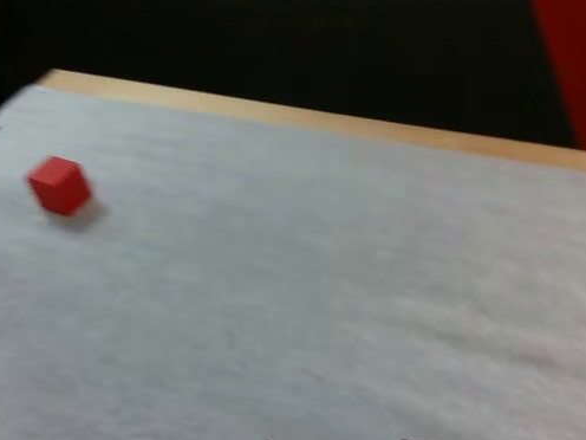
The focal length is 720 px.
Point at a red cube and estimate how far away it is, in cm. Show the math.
Pixel: (62, 183)
Edge pixels: (40, 201), (80, 170)
Size in pixels = √((80 − 40)² + (201 − 170)²) = 51 px
Actual size ≈ 5.2 cm
Distance from the camera = focal length × actual size / size in pixels = 720 × 5.2 / 51 = 73.4 cm
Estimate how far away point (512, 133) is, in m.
1.062
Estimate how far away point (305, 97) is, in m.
1.157
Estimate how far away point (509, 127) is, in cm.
105.6
